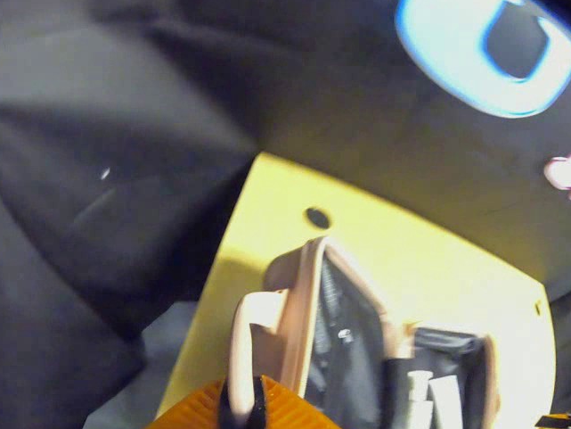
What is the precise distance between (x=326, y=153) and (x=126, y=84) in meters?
0.328

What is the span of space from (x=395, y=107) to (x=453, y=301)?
475 millimetres

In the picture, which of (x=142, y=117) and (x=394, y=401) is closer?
(x=394, y=401)

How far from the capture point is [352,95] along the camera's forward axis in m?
0.347

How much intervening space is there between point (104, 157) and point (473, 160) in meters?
0.590

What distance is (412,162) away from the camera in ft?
1.427

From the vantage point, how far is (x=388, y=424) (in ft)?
0.853

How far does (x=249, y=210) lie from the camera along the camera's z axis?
51.4 cm

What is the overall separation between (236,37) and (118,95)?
0.188 meters

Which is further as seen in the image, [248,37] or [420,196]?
[420,196]

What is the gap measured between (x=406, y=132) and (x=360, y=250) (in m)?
0.270

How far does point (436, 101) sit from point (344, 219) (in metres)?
0.327

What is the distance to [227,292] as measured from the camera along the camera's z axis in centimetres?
40.1

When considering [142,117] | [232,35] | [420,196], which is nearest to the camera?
[232,35]

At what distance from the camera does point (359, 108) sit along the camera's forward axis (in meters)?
0.363

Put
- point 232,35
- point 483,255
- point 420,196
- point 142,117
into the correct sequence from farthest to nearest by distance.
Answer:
point 483,255
point 420,196
point 142,117
point 232,35

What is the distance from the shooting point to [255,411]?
8.7 cm

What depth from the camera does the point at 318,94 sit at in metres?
0.354

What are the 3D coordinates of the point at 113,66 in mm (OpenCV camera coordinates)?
(-221, -243, 293)

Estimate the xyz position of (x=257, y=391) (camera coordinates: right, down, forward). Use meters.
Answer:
(-0.010, 0.087, 0.104)

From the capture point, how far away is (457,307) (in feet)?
1.738

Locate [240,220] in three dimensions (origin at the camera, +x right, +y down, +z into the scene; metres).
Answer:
(-0.077, 0.012, 0.497)

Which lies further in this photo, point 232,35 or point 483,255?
point 483,255
